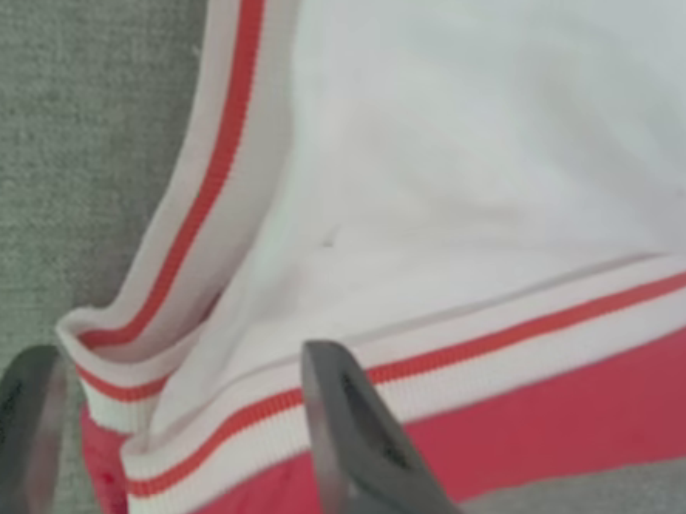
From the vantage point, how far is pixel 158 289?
0.413 feet

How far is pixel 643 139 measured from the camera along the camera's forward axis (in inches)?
5.85

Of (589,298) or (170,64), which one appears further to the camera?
(589,298)

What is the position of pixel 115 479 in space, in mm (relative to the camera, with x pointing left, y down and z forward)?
(44, 43, 143)

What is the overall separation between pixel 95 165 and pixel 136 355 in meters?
0.036

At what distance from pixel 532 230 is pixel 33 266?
0.306 feet

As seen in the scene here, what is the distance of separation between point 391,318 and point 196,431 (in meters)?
0.043

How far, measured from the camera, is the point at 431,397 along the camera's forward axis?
16.5cm

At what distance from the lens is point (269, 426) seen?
144 mm

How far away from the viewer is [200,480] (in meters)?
0.147

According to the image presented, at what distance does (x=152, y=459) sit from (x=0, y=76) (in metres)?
0.076

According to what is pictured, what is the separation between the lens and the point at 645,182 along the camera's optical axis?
155mm

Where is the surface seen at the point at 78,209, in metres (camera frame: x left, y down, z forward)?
(0.043, -0.008, 0.117)

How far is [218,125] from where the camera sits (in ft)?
0.394

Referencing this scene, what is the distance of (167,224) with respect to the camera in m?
0.123

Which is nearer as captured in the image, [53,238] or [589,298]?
[53,238]

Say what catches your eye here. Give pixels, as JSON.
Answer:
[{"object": "garment", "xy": [489, 54]}]
